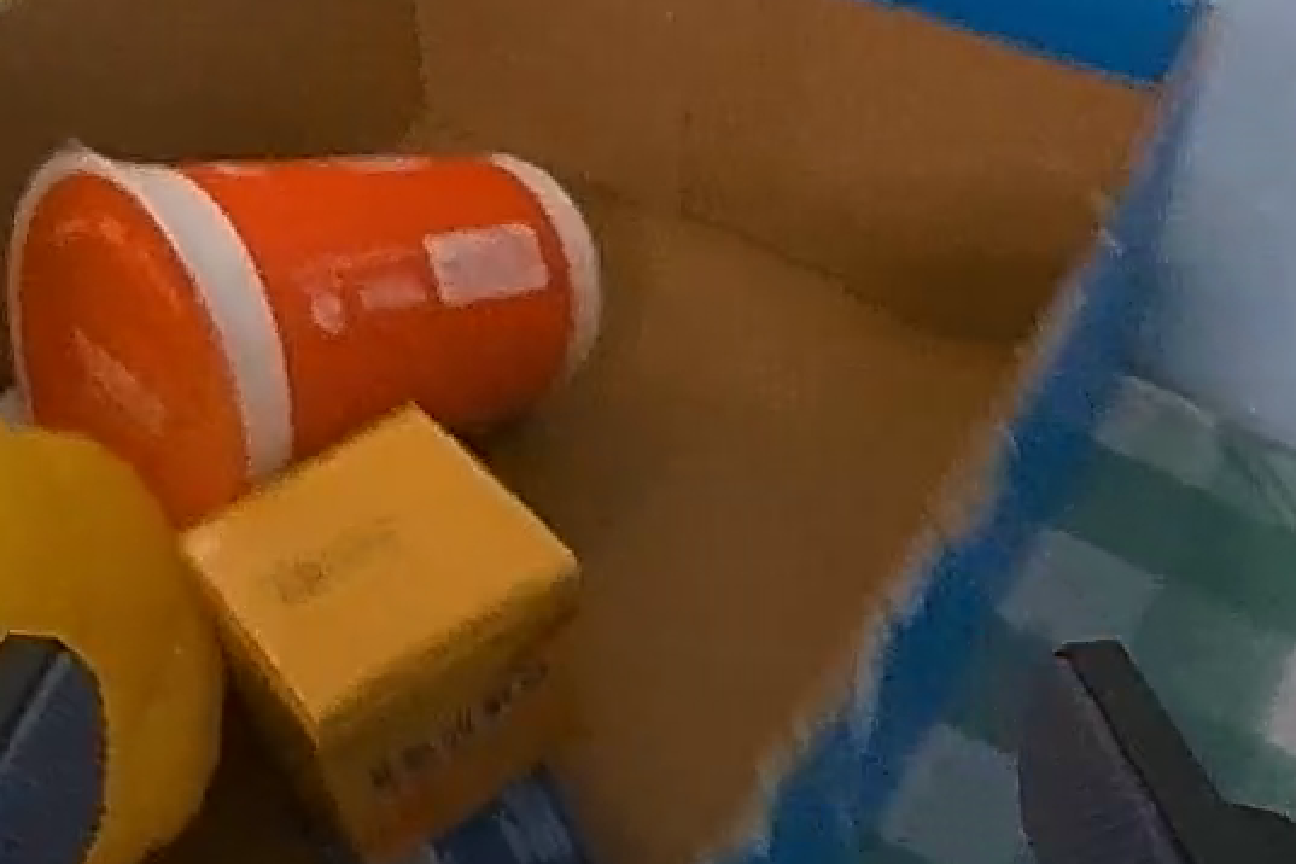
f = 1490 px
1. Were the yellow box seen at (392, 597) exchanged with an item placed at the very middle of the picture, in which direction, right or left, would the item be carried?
left
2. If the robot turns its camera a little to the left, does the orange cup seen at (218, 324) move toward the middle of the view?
yes
